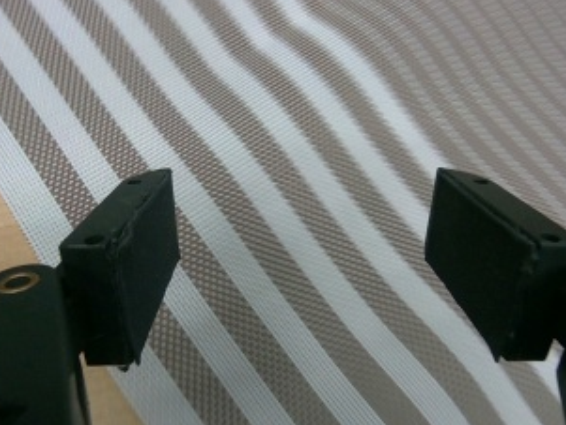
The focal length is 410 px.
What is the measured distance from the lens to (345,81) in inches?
8.44

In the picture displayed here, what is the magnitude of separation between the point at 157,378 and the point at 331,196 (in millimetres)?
110

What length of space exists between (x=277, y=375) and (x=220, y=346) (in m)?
0.026

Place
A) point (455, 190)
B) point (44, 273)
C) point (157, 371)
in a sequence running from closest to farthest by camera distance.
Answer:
point (44, 273)
point (455, 190)
point (157, 371)

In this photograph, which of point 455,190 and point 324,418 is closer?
point 455,190

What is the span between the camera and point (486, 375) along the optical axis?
0.602 ft

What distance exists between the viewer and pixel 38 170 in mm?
172

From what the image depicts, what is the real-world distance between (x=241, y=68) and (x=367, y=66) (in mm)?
68

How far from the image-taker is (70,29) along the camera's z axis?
19.6 cm

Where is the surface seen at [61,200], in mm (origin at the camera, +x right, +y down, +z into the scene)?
(-94, -5, 170)

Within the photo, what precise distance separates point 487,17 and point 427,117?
89 millimetres

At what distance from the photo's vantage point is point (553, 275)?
7.6cm

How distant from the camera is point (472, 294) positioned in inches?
3.71

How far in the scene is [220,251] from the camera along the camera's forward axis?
0.586 feet

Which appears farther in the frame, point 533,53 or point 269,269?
point 533,53

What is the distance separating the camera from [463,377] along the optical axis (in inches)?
7.14

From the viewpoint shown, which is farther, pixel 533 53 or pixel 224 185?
pixel 533 53

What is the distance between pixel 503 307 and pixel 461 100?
174 mm

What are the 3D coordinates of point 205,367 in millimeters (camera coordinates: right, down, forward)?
(-31, 63, 164)

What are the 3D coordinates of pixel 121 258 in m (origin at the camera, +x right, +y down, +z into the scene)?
(-0.031, 0.009, 0.077)

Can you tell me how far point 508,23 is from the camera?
253mm

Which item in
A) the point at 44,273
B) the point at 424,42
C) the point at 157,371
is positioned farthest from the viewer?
the point at 424,42

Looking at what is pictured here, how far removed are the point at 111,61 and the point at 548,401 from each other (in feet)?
0.850
